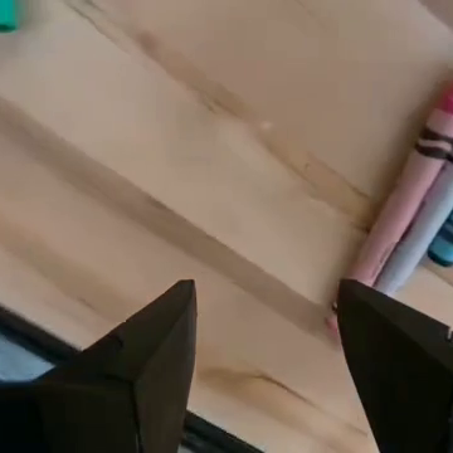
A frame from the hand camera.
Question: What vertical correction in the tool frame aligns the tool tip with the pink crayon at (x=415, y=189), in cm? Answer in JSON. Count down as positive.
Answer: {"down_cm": -2.5}

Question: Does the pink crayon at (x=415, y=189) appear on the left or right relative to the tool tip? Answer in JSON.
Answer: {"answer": "right"}

